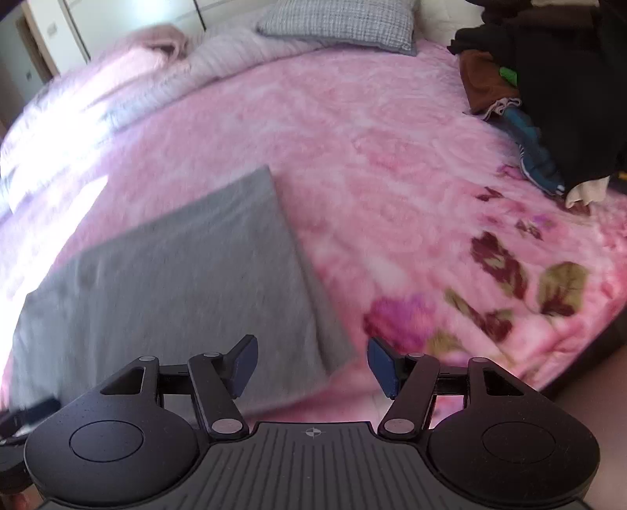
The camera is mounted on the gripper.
What is the distance between the camera and pixel (386, 84)? (in centimetres) Leave out the unit.
=> 45.7
What is the distance between the camera and pixel (373, 262)? (in centimetres) Leave out the unit.
=> 23.1
What is the distance between the camera and pixel (351, 66)? (in centimetres) Leave out the unit.
=> 54.1
What is the distance between the camera and pixel (181, 323)? (in centimetres) Leave out the unit.
=> 21.3
